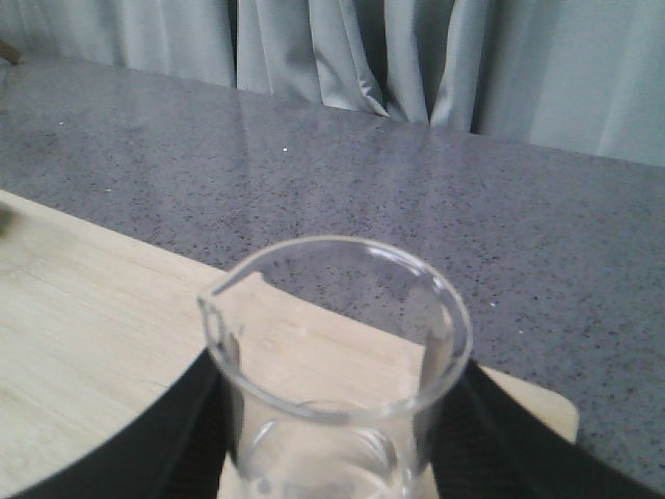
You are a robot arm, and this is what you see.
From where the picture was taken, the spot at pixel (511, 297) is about 26.2 centimetres away.
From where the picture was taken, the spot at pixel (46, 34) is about 73.4 centimetres away.
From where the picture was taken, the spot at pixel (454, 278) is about 27.6 centimetres away.
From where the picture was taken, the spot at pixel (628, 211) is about 35.2 centimetres away.
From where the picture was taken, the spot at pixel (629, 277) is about 28.1 centimetres away.
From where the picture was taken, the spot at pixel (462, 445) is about 9.0 centimetres away.
